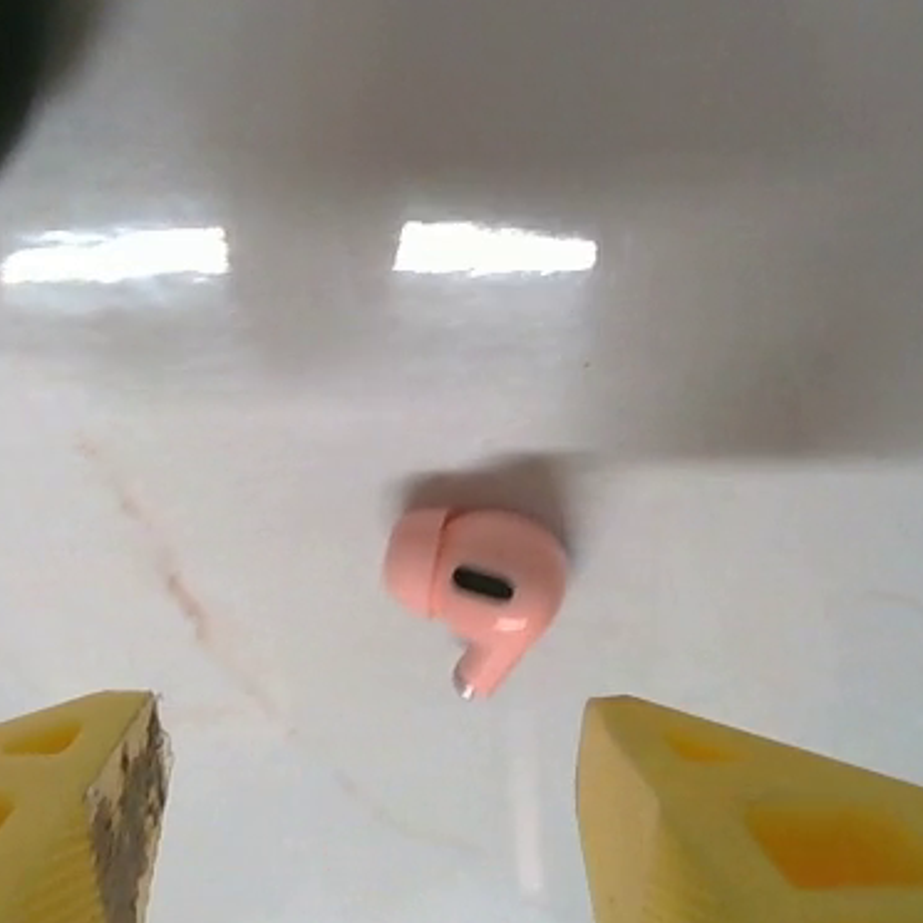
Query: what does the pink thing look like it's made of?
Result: It looks like smooth, glossy plastic, with a softer-looking tip on one end.
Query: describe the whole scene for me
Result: A single pink wireless earbud lies on a glossy, whitish surface with faint brownish veins. Two yellow gripper fingers come in from the bottom corners, the left one worn on its inner face. Bright light reflections and soft shadows cover the upper part of the surface.
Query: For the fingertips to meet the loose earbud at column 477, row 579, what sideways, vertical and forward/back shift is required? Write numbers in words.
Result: right one centimetre, then up zero centimetres, then forward two centimetres
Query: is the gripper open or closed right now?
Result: It's open, with a clear gap between the two yellow fingers.
